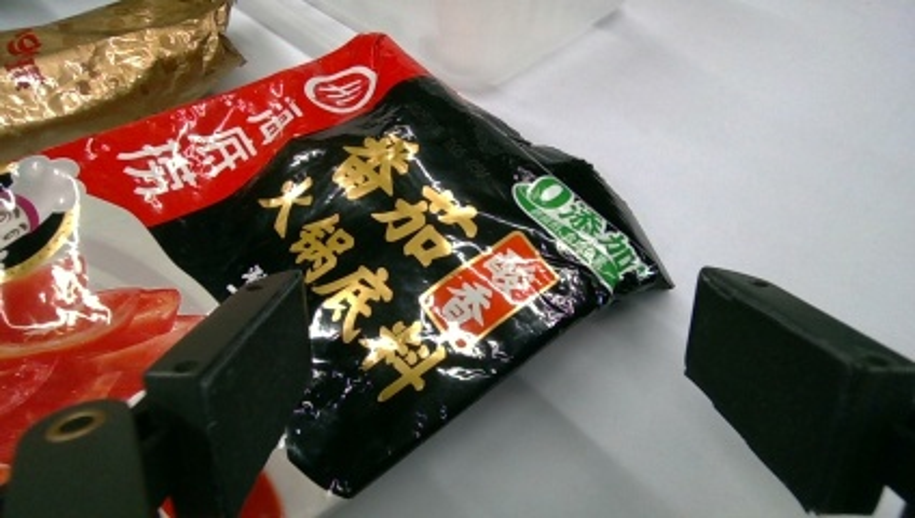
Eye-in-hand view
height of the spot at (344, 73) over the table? 3.0 cm
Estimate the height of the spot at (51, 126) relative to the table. 2.1 cm
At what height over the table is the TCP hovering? 3.6 cm
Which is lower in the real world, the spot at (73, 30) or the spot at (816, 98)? the spot at (816, 98)
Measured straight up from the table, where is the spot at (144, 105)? 1.9 cm
